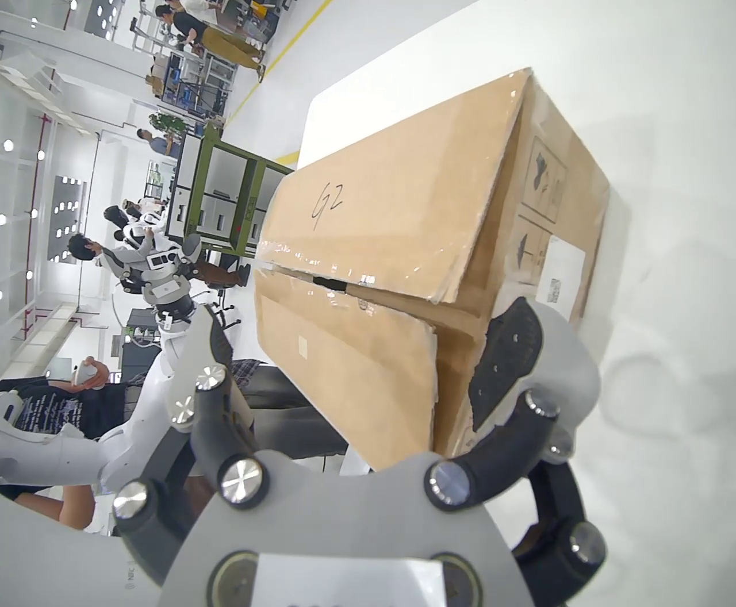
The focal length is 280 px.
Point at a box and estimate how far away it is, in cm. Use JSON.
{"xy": [471, 205], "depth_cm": 12.3}
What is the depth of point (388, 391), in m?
0.167
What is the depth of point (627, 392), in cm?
19.6
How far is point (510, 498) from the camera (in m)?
0.259
